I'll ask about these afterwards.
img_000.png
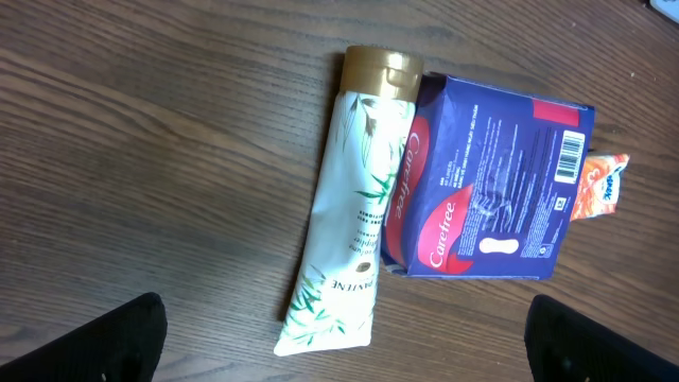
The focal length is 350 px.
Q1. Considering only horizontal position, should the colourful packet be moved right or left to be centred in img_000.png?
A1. Left

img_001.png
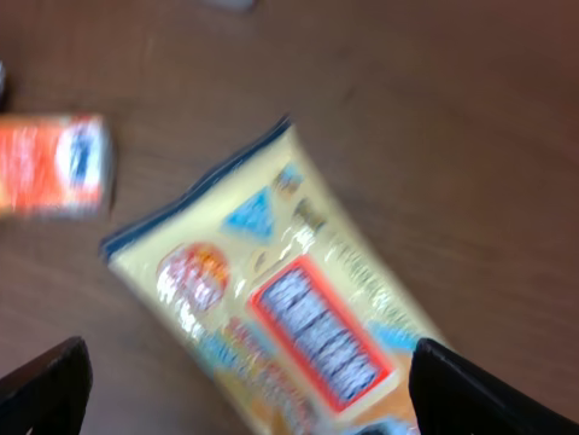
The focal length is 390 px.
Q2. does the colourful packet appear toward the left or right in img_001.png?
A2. Left

